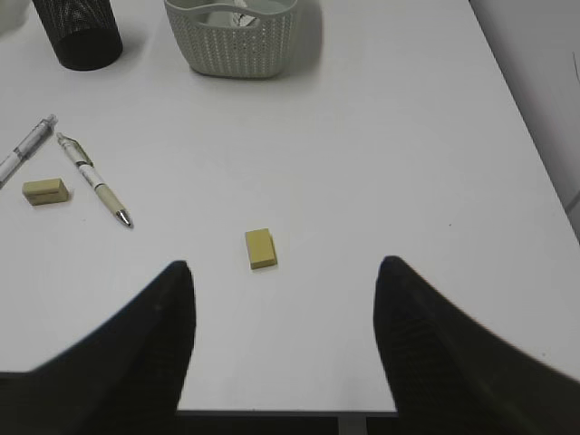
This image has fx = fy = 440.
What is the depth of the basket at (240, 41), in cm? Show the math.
Real size ≈ 13.2 cm
Opposite edges: (176, 39), (294, 39)
Apparent size = 294 − 176 = 118 px
Depth = focal length × real size ÷ apparent size = 440 × 13.2 ÷ 118 = 49.2 cm
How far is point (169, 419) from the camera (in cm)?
9.8
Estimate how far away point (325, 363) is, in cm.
32.9
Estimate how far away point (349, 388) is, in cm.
31.9
